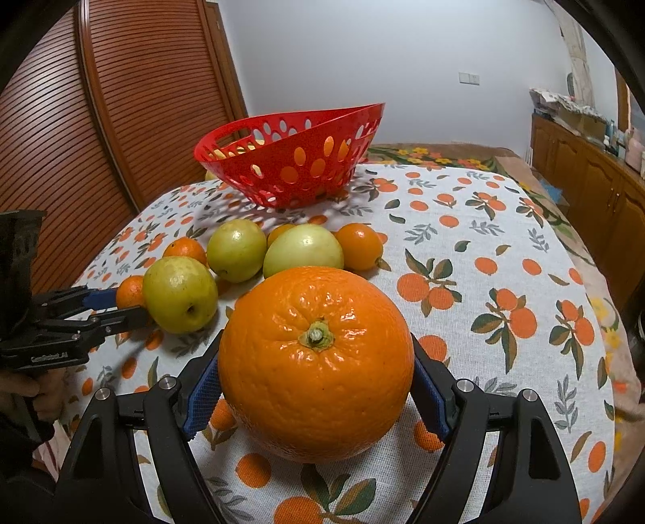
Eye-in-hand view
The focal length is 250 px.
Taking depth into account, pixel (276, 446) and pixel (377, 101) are 2160 mm apart.
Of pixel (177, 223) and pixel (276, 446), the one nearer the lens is pixel (276, 446).
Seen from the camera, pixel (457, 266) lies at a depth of 175 mm.
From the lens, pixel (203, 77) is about 854 mm away.
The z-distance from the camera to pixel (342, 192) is 298 mm.
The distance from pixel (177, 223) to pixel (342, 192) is 251 mm.
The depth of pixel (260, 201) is 278 mm.
